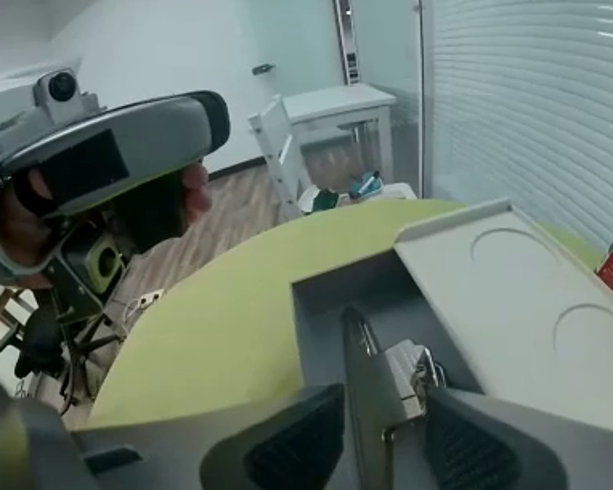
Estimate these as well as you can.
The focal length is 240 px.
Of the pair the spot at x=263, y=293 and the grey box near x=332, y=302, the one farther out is the spot at x=263, y=293.
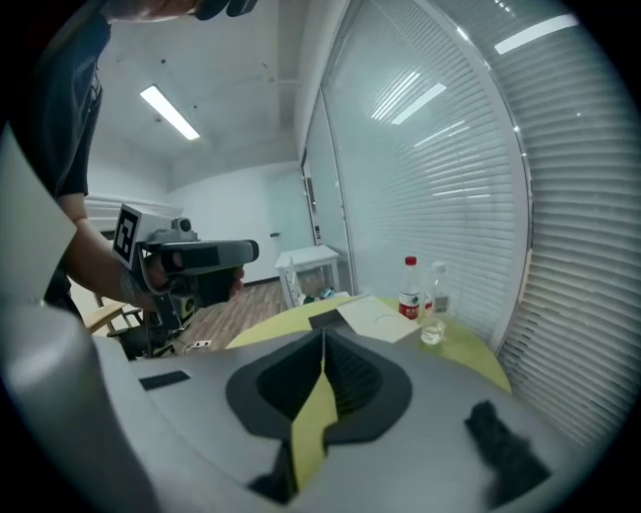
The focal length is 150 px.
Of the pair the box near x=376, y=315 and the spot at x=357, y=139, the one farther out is the spot at x=357, y=139.
